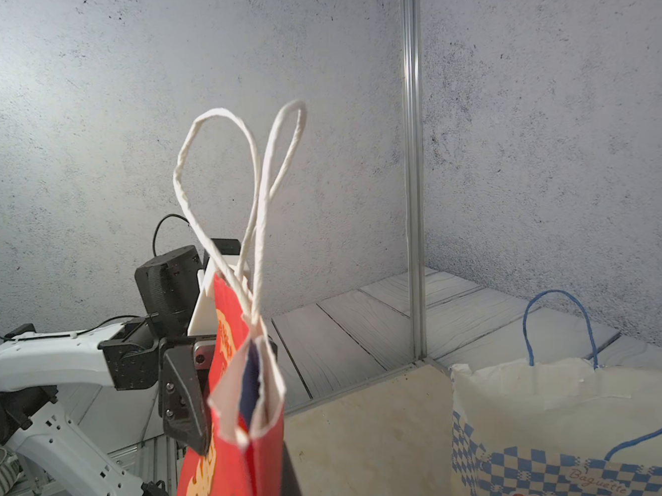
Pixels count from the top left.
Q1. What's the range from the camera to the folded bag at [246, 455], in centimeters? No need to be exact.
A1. around 6 centimeters

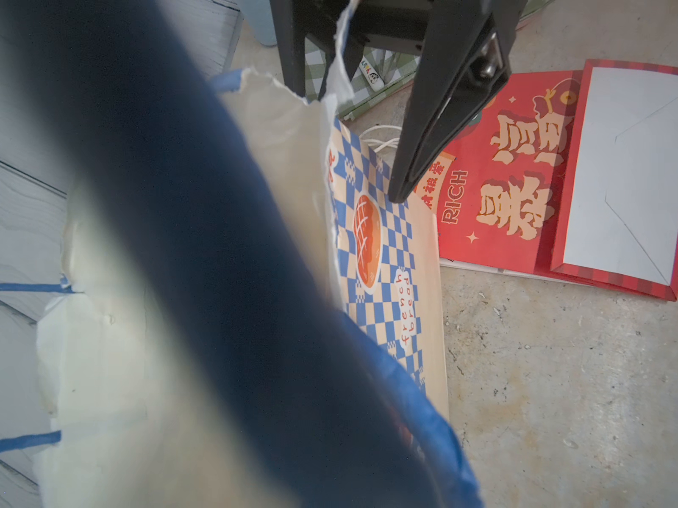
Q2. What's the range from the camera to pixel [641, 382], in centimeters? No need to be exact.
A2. around 25 centimeters

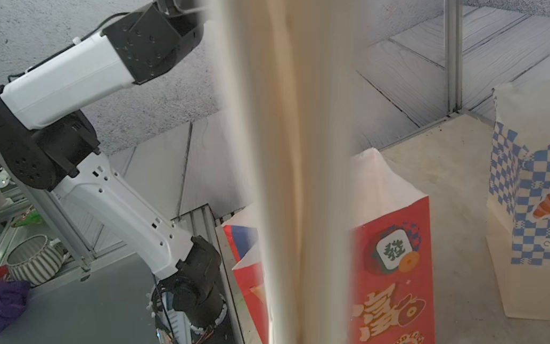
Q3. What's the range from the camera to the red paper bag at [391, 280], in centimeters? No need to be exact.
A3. around 39 centimeters

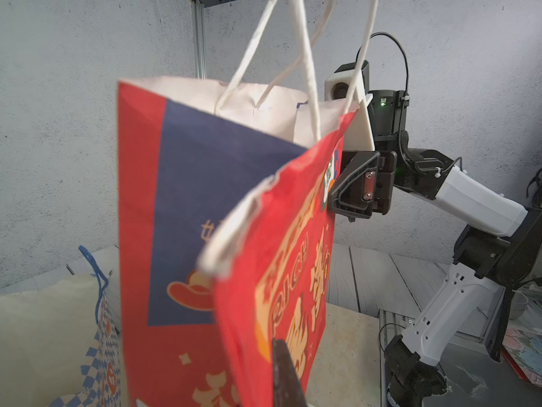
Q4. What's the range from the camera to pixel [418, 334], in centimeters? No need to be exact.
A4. around 46 centimeters

